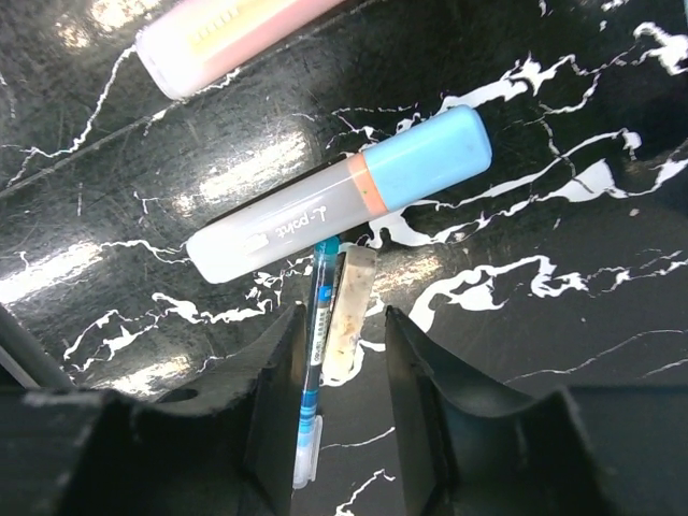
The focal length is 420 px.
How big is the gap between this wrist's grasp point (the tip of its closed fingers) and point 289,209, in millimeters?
43

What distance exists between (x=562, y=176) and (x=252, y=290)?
134mm

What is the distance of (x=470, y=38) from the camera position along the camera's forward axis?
5.52 inches

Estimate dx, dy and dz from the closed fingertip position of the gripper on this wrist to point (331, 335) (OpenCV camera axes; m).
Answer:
(-0.005, 0.011, 0.024)

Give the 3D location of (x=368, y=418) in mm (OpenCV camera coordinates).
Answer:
(10, 79, 214)

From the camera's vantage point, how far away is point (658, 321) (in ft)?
0.601

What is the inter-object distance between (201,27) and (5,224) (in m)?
0.124

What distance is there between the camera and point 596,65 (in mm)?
142

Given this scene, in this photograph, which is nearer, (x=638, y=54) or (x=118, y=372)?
(x=638, y=54)

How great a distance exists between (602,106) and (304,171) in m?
0.110

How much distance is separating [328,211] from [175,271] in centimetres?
7.8

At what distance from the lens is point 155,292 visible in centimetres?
18.7

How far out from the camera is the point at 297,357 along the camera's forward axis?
4.92 inches

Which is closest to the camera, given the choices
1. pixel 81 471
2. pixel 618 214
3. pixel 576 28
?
pixel 81 471

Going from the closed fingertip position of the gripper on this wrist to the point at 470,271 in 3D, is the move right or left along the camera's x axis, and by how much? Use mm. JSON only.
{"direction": "right", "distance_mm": 53}

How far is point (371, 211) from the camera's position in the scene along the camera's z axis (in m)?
0.150

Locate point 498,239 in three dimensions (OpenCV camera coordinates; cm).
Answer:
(6.1, -0.9, 17.0)

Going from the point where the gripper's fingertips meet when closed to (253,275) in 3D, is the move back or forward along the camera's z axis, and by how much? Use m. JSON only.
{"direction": "forward", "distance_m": 0.032}

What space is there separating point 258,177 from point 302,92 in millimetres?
36

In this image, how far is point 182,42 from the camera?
0.132 meters

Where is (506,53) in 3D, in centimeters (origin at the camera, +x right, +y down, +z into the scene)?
(5.4, -7.1, 14.2)

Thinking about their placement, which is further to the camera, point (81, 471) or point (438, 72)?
point (438, 72)

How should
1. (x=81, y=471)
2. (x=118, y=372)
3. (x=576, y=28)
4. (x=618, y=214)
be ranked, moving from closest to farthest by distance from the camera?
1. (x=81, y=471)
2. (x=576, y=28)
3. (x=618, y=214)
4. (x=118, y=372)

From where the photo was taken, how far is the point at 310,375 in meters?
0.192

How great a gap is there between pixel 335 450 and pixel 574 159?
180mm

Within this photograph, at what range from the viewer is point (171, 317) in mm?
192

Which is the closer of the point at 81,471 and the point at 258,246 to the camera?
the point at 81,471
